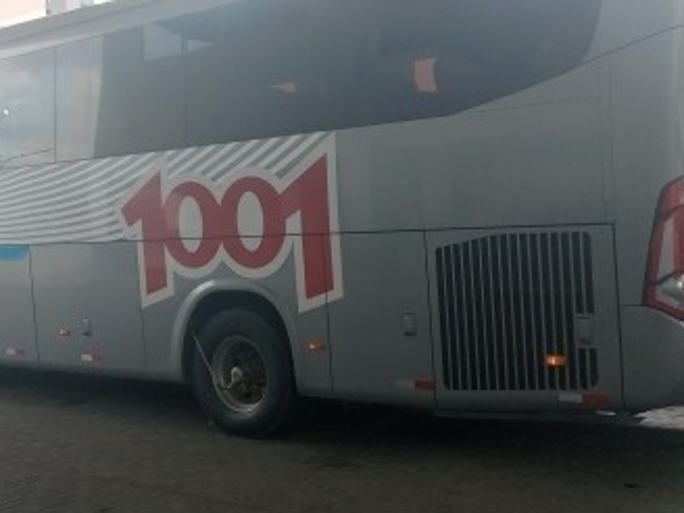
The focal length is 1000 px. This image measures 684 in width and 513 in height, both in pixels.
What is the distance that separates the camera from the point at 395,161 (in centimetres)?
724

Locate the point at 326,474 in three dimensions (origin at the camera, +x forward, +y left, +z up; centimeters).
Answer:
(698, 12, -152)

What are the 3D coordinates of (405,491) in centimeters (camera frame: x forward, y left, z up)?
(654, -40, -152)

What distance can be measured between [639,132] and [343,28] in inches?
93.4

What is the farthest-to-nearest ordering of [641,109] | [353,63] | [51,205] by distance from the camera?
[51,205]
[353,63]
[641,109]

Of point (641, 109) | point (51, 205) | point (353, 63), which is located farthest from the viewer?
point (51, 205)

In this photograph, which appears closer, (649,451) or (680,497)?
(680,497)

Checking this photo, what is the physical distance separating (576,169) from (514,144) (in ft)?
1.49

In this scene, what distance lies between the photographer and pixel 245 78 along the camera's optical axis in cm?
798

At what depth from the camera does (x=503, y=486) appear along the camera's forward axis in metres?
6.65

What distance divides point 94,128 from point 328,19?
2.60 metres

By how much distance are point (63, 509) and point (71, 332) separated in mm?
3455

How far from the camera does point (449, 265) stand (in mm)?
7024

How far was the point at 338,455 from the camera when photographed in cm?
757

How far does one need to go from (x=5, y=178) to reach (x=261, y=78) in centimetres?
338

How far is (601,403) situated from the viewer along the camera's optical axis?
6478mm

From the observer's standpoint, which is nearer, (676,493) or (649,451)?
(676,493)

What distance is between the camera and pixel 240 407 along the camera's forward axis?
820cm

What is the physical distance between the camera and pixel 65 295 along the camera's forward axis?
30.5 ft

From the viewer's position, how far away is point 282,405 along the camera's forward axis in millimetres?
7872

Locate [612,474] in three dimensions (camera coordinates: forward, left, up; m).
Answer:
(6.95, -1.81, -1.47)

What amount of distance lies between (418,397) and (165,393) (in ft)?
13.8
